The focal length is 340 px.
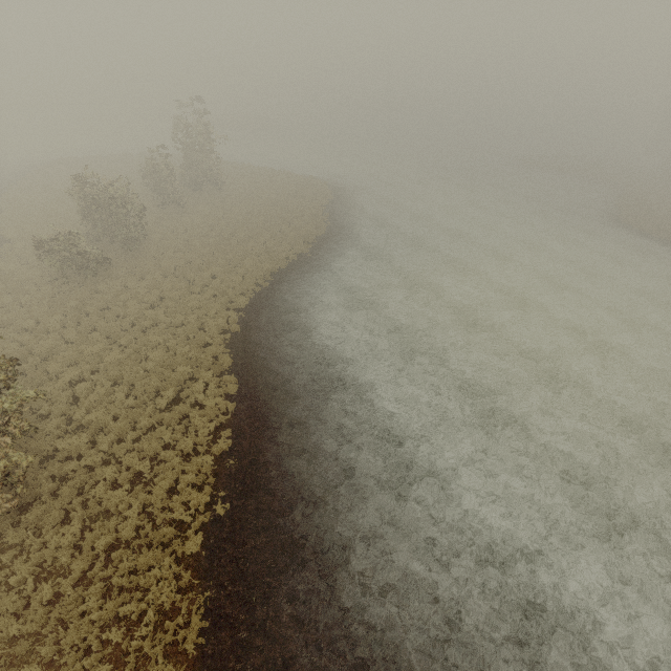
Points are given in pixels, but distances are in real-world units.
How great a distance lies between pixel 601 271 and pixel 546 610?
28831mm

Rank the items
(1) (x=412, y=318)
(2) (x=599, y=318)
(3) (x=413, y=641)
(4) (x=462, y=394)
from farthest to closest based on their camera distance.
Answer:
(2) (x=599, y=318) → (1) (x=412, y=318) → (4) (x=462, y=394) → (3) (x=413, y=641)

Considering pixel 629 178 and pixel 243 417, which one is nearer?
pixel 243 417

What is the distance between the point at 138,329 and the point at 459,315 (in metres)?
18.6

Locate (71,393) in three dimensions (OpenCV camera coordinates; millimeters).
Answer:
(-10751, 2373, 13680)

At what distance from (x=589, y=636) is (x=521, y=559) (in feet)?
7.08

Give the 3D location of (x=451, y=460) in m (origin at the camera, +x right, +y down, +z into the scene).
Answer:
(4.54, 4.91, 13.15)

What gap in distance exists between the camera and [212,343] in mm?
16938

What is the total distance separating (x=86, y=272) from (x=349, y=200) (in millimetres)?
26003

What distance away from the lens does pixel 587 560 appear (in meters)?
10.8

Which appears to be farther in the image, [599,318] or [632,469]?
[599,318]

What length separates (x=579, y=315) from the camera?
23031mm

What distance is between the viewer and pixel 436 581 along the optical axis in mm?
9922

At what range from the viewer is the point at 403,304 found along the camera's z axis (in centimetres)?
2173

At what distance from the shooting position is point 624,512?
1223 cm

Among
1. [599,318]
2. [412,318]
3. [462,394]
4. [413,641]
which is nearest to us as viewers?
[413,641]

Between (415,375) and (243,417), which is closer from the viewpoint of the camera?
(243,417)

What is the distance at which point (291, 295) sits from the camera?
21.1m
